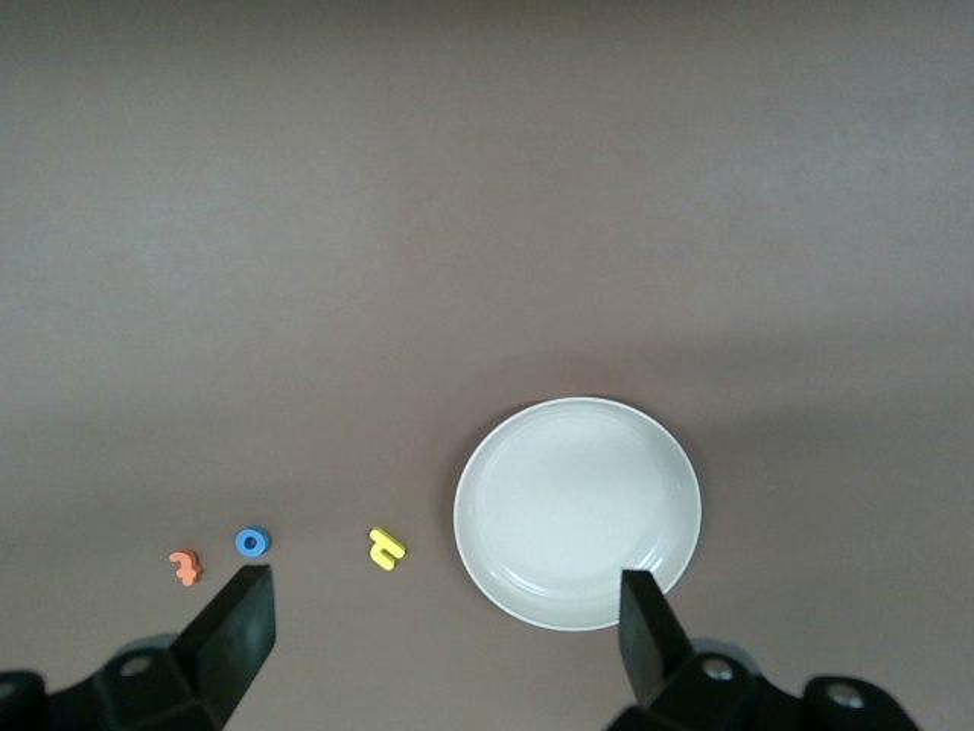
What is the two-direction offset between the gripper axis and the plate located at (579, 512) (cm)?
right: 8.7 and down: 9.8
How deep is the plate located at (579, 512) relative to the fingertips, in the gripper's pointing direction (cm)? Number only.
31.6
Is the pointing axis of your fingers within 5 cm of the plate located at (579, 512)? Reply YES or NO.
NO
